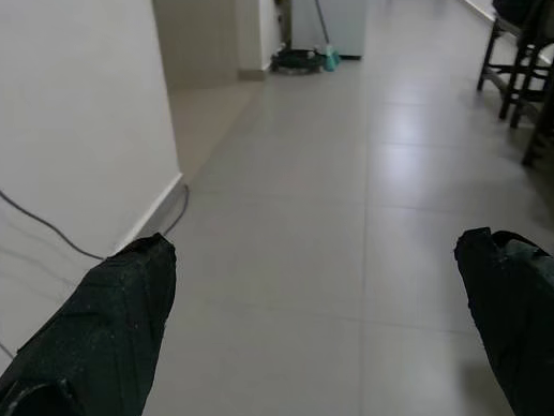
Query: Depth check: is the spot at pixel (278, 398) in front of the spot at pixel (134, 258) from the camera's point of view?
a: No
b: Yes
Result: a
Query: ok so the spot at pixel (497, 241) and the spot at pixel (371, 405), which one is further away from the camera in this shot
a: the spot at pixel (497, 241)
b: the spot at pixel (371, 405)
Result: b
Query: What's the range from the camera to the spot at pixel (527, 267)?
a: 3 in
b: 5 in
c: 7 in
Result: a
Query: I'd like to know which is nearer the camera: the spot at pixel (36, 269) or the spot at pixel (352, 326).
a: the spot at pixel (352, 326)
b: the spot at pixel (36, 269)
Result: b
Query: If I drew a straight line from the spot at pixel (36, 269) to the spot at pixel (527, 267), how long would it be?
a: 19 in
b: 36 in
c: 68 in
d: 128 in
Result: b
